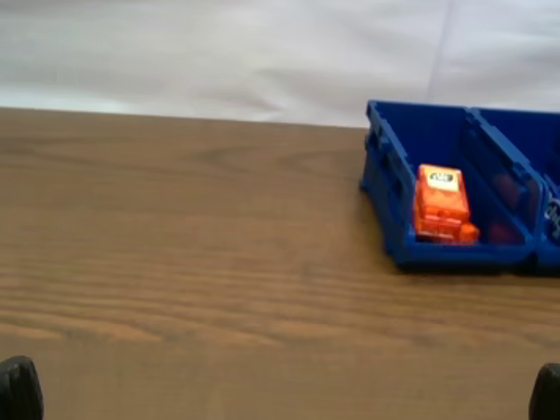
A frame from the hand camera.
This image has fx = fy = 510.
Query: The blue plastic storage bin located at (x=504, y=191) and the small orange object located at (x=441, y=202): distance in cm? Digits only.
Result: 4.9
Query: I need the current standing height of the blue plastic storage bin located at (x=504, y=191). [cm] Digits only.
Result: 8.3
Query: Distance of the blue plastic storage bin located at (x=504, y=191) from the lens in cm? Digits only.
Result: 39.9
